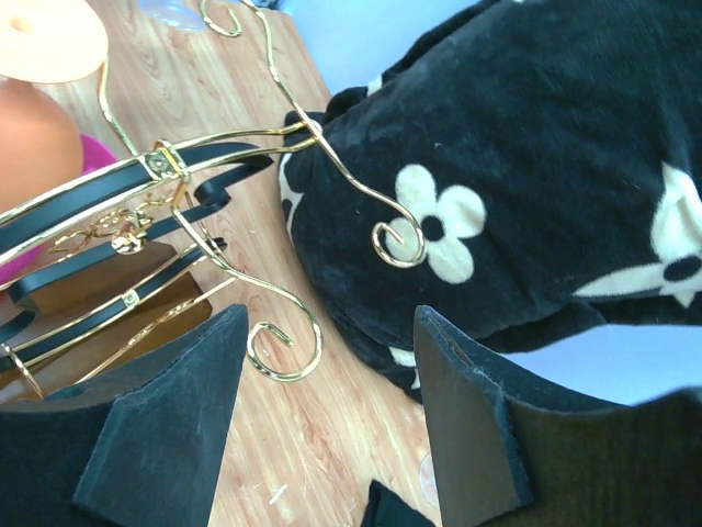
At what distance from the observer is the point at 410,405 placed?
2.060 ft

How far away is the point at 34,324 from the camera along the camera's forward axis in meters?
0.375

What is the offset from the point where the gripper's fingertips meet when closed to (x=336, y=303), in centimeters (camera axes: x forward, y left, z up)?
(37.3, 0.8, -3.3)

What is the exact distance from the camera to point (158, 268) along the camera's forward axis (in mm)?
422

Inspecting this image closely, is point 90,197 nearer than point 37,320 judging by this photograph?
Yes

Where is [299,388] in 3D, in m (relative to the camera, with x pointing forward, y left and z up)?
(0.531, 0.060, -0.159)

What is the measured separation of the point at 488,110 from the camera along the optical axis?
1.145 feet

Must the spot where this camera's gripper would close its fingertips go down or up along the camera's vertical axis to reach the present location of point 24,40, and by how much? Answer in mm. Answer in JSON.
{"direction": "up", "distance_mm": 130}

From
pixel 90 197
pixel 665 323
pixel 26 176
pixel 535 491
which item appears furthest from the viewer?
pixel 665 323

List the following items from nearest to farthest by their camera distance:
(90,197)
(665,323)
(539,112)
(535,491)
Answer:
(535,491) < (90,197) < (539,112) < (665,323)

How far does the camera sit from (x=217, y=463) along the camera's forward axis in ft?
0.388

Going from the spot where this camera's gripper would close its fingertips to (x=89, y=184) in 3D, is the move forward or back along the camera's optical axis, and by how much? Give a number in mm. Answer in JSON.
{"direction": "forward", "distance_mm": 40}

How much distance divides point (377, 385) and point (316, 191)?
29.1cm

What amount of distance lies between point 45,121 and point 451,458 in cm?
30.9

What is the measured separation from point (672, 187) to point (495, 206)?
12.1cm

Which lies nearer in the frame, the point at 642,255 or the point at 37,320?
the point at 642,255

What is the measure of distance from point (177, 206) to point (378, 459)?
1.508ft

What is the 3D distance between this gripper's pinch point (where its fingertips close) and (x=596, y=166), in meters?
0.261

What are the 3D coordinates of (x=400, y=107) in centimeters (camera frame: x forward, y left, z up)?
(41.5, -5.2, 15.0)

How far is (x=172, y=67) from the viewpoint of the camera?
1.998 feet

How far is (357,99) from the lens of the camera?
57.6 centimetres

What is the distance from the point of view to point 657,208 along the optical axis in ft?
0.980

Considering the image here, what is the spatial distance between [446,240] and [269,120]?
420 millimetres

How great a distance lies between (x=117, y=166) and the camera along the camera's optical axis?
0.197 m

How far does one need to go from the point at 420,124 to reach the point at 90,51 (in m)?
0.262

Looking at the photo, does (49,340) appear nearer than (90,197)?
No

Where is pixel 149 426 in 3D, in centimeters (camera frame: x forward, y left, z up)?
(7.7, 3.6, -3.0)
